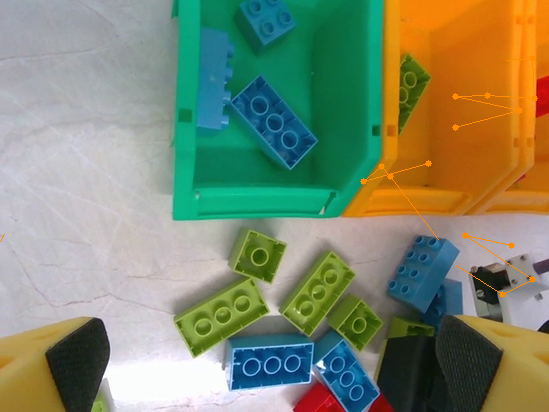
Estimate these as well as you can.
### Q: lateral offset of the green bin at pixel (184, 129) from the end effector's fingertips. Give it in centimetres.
left by 4.4 cm

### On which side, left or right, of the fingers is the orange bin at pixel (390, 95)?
right

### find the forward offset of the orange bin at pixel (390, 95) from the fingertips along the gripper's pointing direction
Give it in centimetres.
approximately 14.4 cm

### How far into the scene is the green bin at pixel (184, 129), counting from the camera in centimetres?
approximately 17.1 cm

